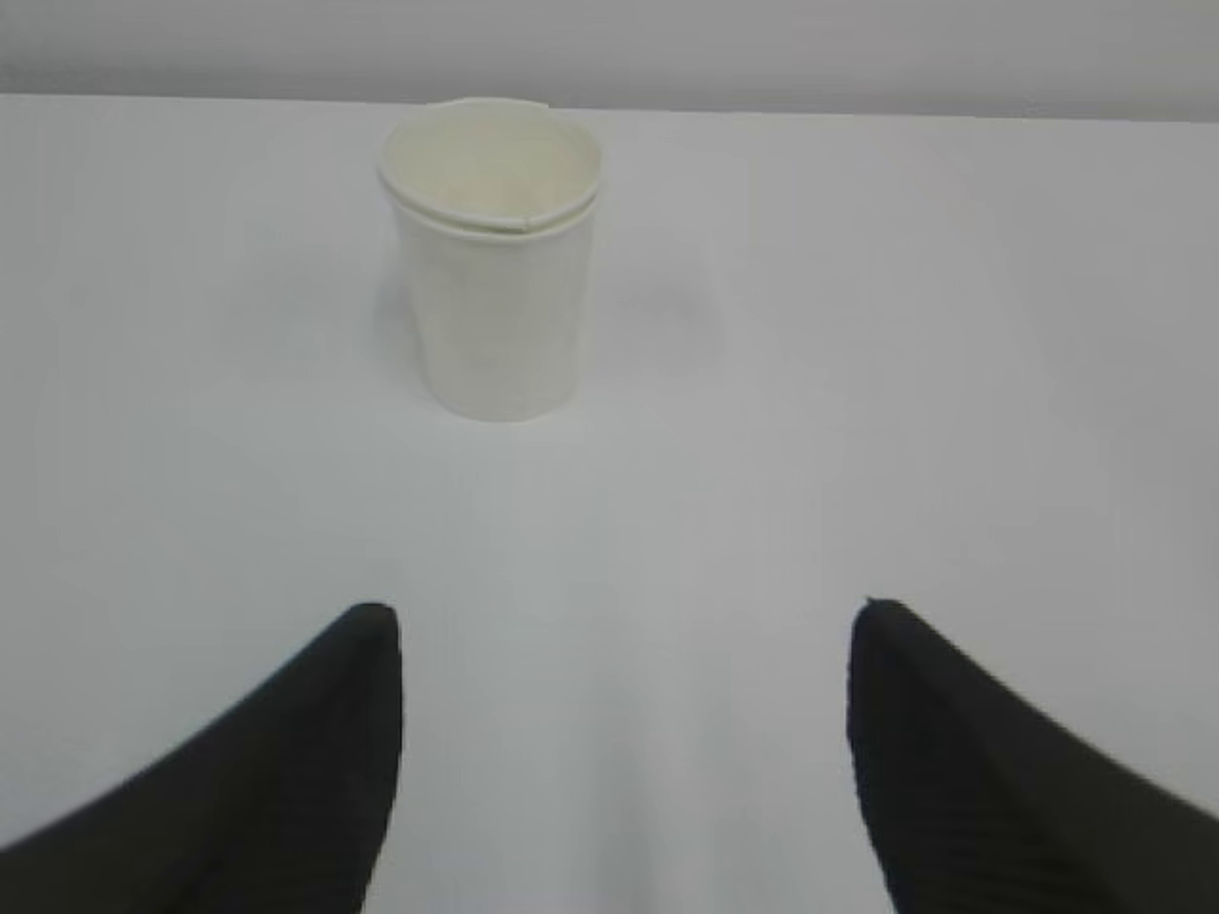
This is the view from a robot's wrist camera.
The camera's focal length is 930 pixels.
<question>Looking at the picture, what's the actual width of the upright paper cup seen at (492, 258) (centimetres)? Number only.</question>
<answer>5.5</answer>
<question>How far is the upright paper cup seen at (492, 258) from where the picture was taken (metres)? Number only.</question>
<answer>0.266</answer>
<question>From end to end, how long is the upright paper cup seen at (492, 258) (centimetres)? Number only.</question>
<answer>10.5</answer>
